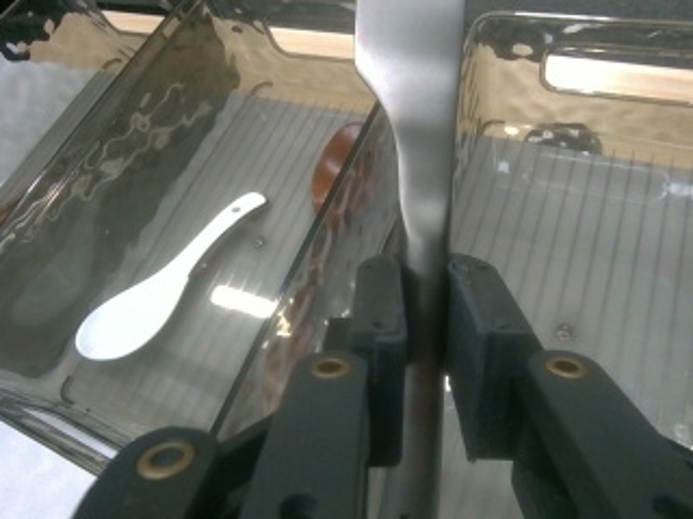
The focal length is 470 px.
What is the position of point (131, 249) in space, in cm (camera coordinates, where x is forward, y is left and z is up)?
(31.4, 13.8, 0.6)

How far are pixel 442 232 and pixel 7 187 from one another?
16.20 inches

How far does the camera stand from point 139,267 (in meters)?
0.313

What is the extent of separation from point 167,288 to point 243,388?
4.99 inches

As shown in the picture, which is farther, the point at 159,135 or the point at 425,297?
the point at 159,135

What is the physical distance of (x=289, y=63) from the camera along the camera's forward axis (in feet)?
1.094

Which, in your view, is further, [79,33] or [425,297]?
[79,33]

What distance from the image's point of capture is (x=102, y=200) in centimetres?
28.9

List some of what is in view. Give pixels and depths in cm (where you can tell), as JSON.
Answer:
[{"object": "brown spoon", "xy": [336, 163]}, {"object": "knife", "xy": [414, 130], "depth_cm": 9.1}, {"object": "white spoon", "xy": [161, 284], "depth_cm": 28.3}]

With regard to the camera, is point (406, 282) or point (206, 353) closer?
point (406, 282)

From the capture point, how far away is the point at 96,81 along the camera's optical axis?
426 millimetres

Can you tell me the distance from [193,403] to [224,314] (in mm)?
51

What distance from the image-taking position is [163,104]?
310 millimetres

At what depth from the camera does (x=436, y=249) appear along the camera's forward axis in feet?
0.310

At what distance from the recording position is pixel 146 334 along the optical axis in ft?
0.879

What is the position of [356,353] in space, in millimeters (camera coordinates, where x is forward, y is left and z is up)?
(74, -2, -15)

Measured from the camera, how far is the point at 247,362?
0.586 feet

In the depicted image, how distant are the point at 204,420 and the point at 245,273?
0.085 metres
